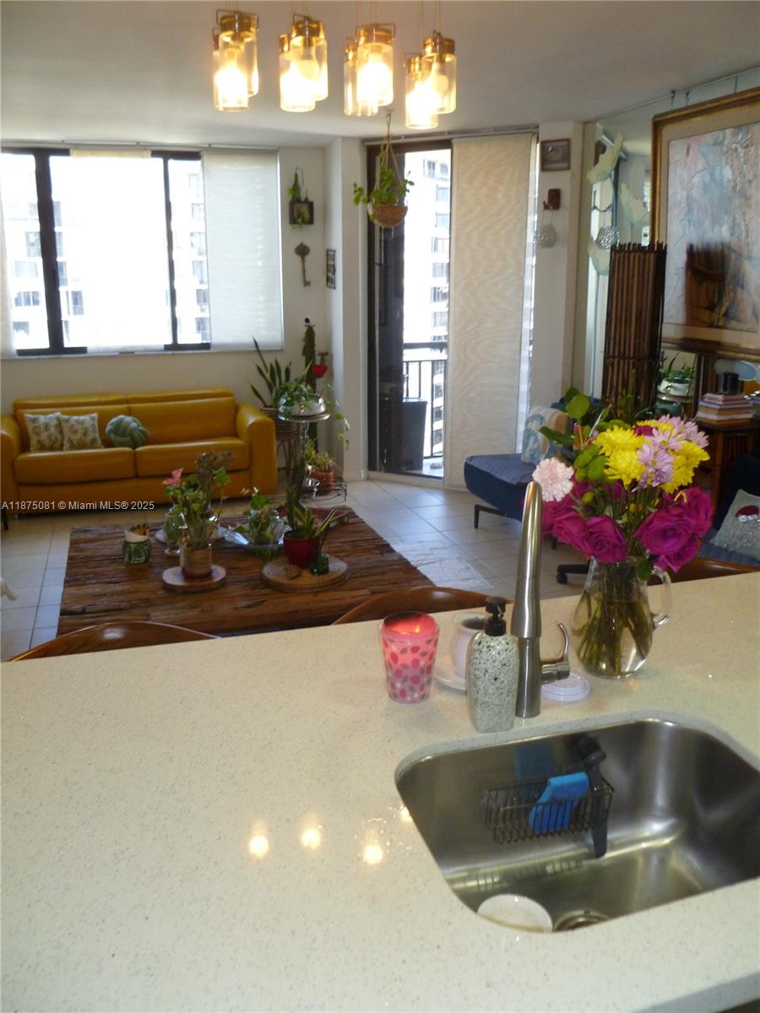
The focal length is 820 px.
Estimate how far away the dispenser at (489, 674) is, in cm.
119.5
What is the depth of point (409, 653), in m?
1.242
